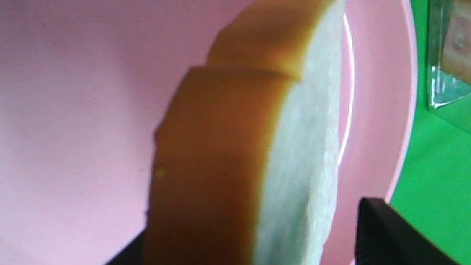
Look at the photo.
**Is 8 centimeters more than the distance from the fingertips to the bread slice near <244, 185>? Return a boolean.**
true

